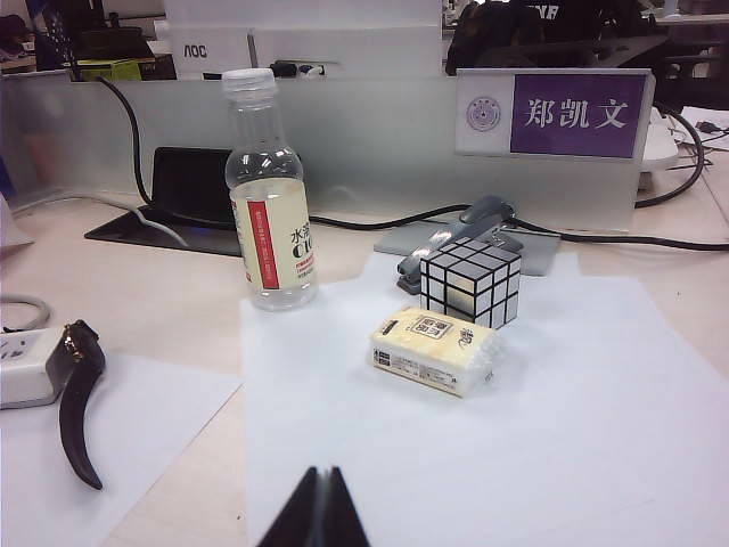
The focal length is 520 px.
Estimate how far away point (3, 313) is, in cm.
50.0
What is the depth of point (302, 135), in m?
0.650
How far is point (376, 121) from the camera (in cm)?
60.6
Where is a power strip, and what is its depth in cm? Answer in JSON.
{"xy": [23, 365], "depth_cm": 36.3}
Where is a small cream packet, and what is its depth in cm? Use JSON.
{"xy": [435, 350], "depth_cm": 35.6}
